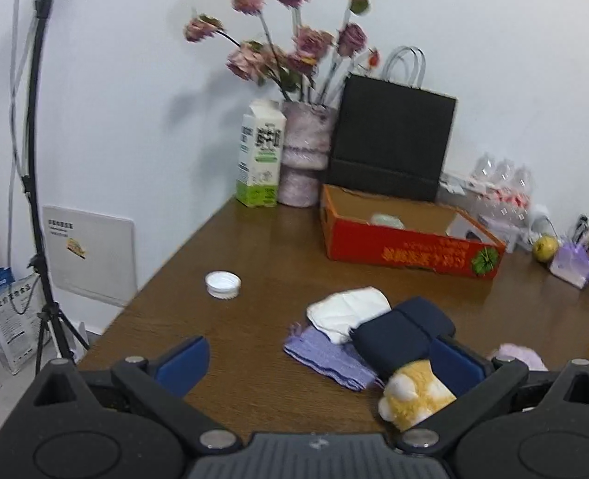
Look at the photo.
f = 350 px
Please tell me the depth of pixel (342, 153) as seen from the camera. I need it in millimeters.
766mm.

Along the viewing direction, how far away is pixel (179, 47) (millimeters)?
816mm.

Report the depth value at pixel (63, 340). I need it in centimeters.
75.1cm.

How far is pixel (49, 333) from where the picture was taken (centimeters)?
113.9cm.

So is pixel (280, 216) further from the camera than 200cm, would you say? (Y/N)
N.

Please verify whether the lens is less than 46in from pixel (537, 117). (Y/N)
Y.

